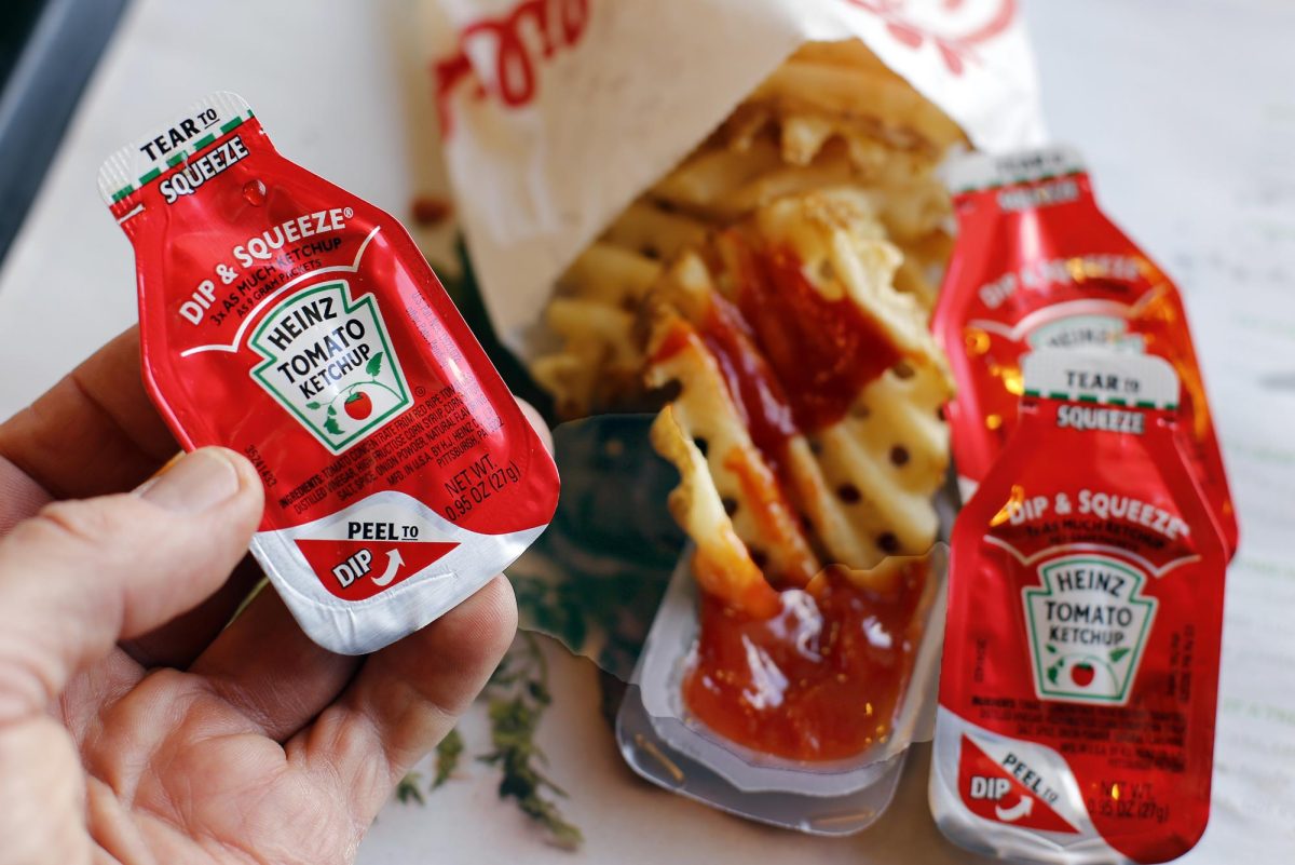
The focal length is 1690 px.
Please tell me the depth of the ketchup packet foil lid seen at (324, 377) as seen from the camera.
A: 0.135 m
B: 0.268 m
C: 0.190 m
B
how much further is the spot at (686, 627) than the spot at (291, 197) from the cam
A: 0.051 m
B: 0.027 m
A
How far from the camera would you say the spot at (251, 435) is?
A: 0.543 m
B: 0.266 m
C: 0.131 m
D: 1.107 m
B
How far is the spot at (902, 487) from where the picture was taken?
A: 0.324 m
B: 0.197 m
A
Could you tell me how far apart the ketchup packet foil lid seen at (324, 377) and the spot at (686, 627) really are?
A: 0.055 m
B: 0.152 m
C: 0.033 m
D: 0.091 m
D
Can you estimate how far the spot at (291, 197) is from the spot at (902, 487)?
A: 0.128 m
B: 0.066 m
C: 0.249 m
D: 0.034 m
A
